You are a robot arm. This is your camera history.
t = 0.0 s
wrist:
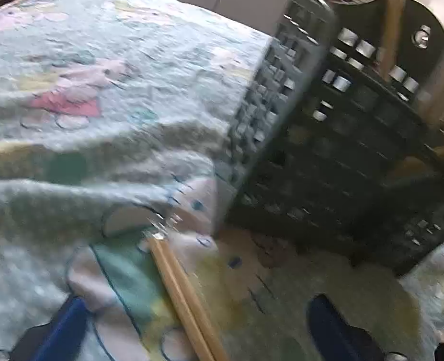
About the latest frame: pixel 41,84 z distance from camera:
180mm.
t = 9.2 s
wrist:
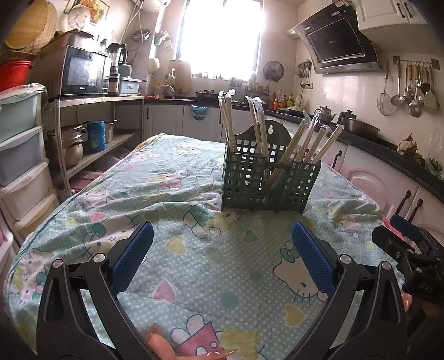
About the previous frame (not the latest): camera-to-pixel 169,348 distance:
103mm.
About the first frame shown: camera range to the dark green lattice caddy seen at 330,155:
124mm.
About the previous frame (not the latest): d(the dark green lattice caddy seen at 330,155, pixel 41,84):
196mm.
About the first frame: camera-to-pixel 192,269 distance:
133mm.
